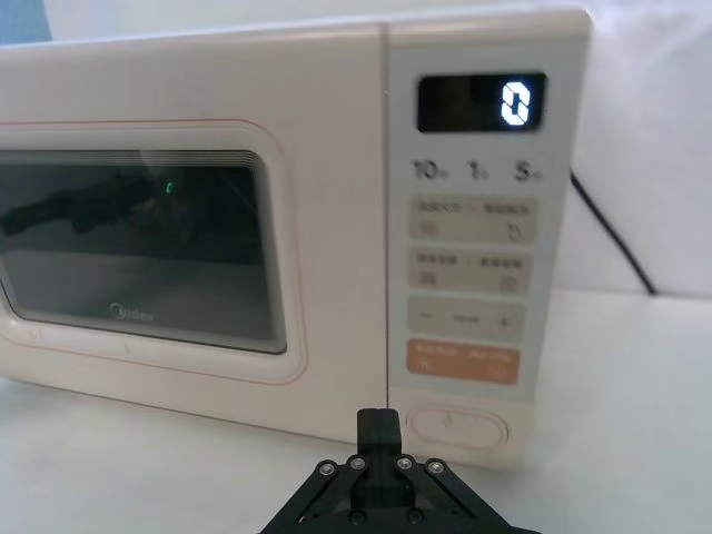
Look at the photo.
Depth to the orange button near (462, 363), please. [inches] around 9.3 inches
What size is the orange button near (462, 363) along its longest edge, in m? around 0.058 metres
